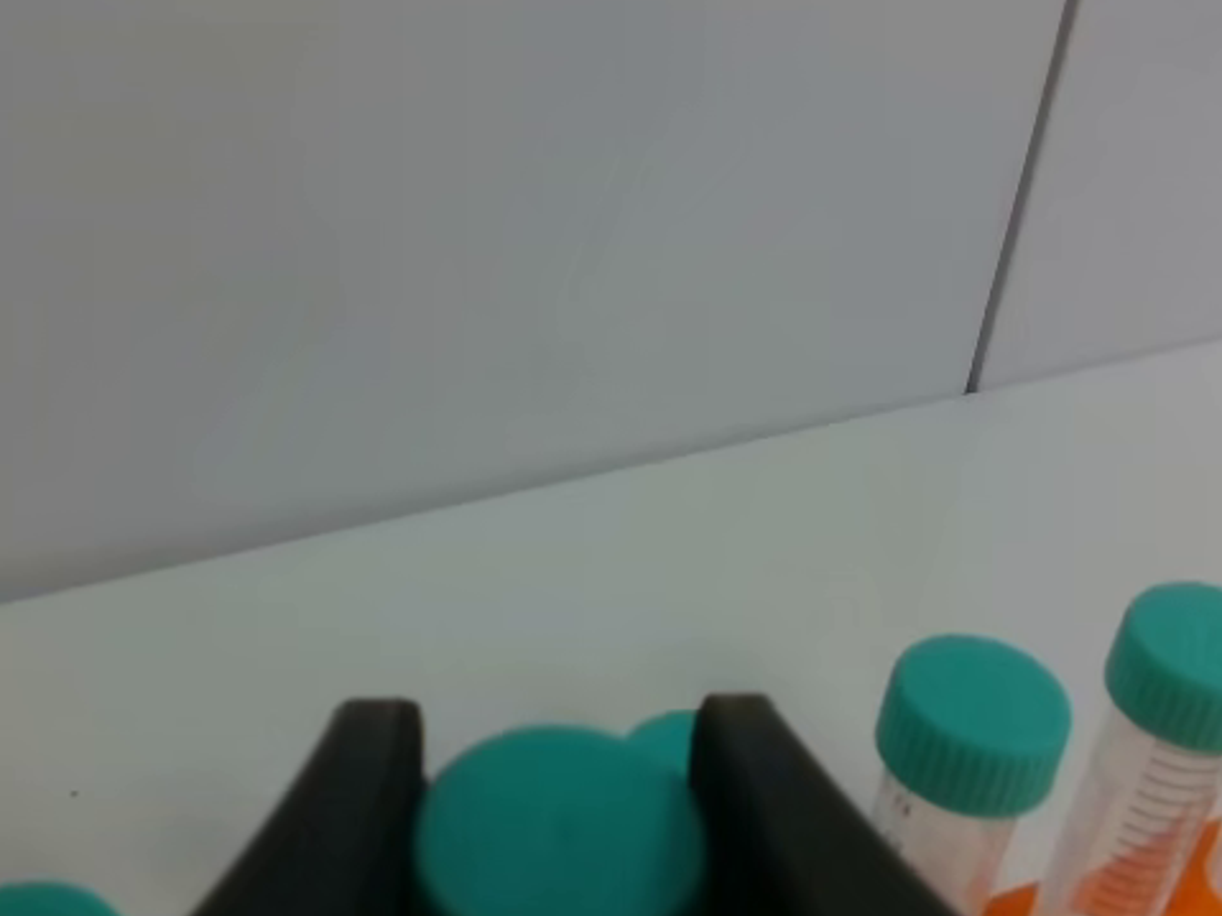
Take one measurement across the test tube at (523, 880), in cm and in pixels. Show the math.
Real span ≈ 1.9 cm
Endpoints: (417, 880), (702, 880)
Apparent span = 702 - 417 = 285 px
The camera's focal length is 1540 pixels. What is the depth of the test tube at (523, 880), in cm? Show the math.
Distance from the camera = focal length * real span / apparent span = 1540 * 1.9 / 285 = 10.3 cm
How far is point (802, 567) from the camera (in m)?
0.395
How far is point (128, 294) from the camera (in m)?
0.342
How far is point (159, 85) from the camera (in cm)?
31.8
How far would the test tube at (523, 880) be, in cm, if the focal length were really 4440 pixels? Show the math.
Distance from the camera = focal length * real span / apparent span = 4440 * 1.9 / 285 = 29.6 cm
